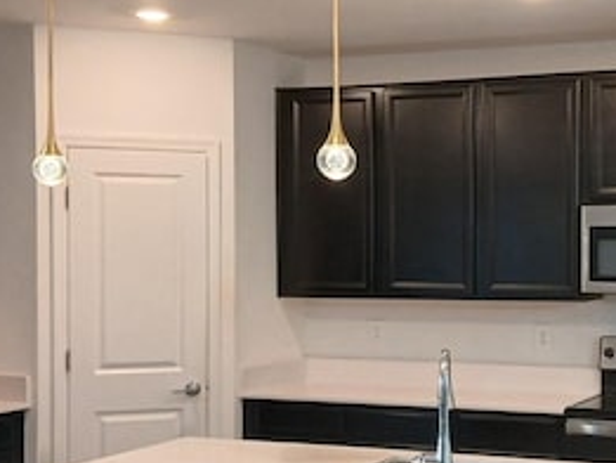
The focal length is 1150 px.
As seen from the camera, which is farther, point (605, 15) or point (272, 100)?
point (272, 100)

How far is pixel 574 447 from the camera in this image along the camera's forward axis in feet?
15.2

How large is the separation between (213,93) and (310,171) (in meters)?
0.58

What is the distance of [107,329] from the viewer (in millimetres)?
5147

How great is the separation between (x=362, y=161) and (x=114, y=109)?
112 centimetres

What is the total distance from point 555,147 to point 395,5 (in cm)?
98

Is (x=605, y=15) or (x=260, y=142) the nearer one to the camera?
(x=605, y=15)

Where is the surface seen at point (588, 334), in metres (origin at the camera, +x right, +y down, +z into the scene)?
(1.29, 0.48, 5.19)

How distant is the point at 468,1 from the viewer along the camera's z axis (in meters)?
4.49

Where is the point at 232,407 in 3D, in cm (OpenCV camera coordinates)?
(-34, 80, 530)

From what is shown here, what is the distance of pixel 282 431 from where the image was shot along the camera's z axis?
5.27 meters

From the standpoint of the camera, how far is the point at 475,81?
5160mm

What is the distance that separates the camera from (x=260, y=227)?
5.52 m

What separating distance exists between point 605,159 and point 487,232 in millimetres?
631

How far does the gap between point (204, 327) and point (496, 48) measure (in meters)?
1.89

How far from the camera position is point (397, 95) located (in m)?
5.32

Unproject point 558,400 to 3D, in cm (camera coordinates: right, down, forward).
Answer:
(110, 75, 496)

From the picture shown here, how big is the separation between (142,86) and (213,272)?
0.88 m

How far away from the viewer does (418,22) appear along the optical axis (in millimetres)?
4919

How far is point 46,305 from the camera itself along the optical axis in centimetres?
505
